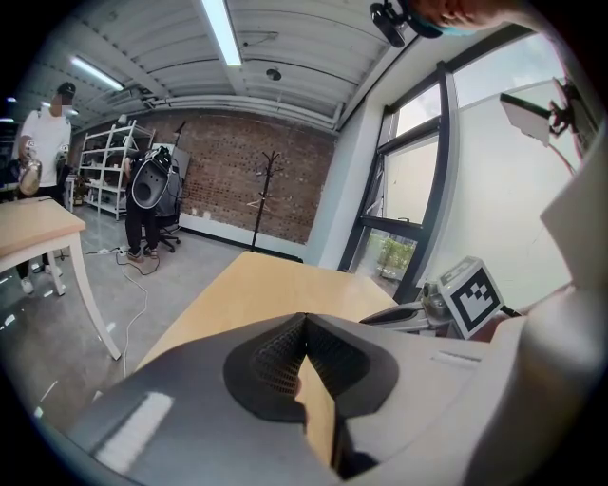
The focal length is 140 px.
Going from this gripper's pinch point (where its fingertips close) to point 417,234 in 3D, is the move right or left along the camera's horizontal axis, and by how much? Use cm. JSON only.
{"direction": "right", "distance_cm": 70.8}

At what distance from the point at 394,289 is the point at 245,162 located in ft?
9.301

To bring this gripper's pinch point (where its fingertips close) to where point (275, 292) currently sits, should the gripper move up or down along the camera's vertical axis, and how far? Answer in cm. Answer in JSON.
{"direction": "down", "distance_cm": 8.1}

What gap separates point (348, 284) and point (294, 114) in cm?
265.6

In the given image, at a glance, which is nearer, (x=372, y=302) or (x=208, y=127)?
(x=372, y=302)

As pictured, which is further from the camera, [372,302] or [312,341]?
[372,302]

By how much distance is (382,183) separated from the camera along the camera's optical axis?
56.48 inches

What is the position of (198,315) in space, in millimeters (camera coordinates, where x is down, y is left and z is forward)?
(134, 197, 213)

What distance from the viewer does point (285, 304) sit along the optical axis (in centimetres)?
33.6

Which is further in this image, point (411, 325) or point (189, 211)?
point (189, 211)

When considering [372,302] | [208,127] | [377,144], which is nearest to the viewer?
[372,302]

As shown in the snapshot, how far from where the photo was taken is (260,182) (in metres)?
2.384

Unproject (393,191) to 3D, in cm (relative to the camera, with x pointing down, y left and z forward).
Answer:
(-53.9, -92.0, 128.7)

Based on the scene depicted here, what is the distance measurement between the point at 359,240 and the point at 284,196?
1.569 meters

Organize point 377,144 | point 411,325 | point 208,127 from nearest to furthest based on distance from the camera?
point 411,325
point 377,144
point 208,127

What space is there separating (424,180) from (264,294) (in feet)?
4.463

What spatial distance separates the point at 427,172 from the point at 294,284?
1.291 meters

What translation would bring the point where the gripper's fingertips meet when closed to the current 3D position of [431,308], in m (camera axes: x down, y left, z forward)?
(0.035, -0.164, 0.035)

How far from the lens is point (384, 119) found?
50.37 inches

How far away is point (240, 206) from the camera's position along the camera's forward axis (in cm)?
244.6

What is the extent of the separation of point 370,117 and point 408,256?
1.640 metres

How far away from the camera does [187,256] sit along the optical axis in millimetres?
1622

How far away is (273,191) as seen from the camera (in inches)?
96.49

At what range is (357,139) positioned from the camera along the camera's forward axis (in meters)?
1.353

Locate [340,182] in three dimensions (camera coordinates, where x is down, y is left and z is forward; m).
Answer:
(-0.735, -0.437, 1.622)

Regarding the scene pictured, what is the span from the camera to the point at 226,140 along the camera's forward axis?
6.866 feet

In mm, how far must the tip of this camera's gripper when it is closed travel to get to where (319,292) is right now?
340
